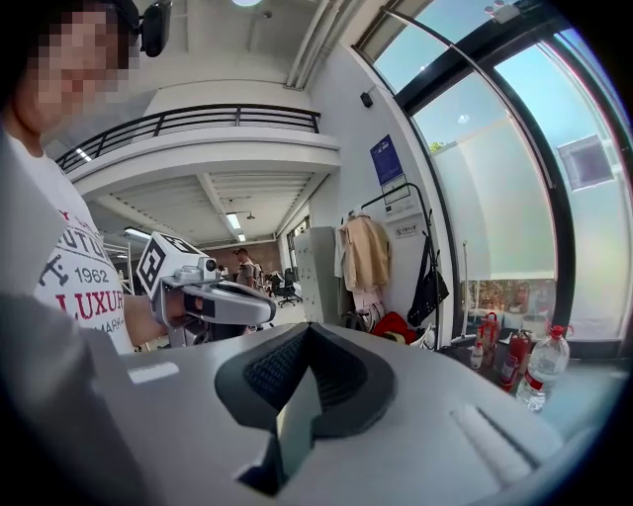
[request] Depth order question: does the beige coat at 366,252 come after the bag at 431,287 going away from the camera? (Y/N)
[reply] Y
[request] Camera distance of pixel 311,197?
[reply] Maybe 10.7 ft.
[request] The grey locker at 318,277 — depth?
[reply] About 7.5 ft.
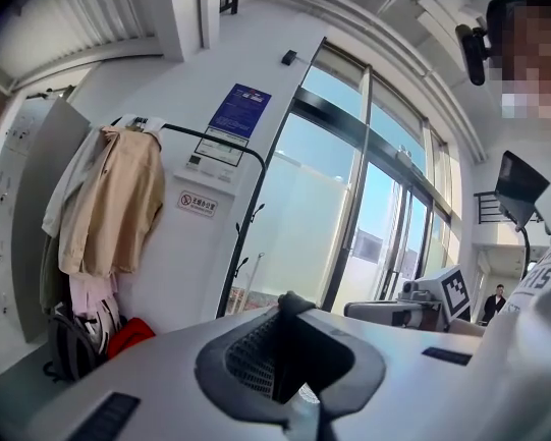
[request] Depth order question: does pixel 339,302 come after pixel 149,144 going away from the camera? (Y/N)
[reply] Y
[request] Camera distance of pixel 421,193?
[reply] Maybe 5.8 ft.
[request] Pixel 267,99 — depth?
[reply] About 3.4 ft.
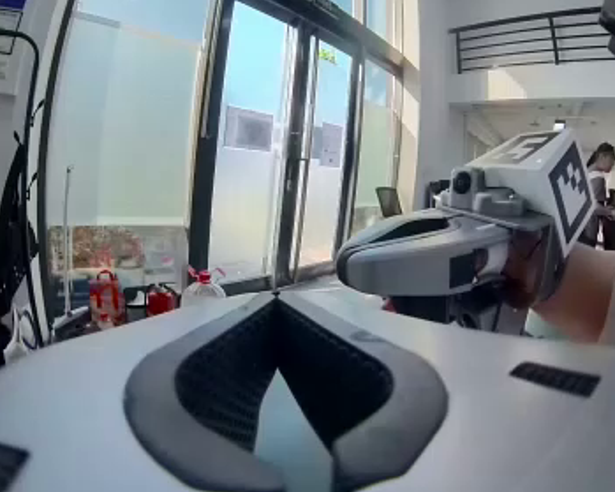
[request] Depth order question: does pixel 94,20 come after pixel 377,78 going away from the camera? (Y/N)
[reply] N
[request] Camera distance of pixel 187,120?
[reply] Maybe 4.9 ft.
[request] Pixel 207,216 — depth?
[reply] About 5.7 ft.
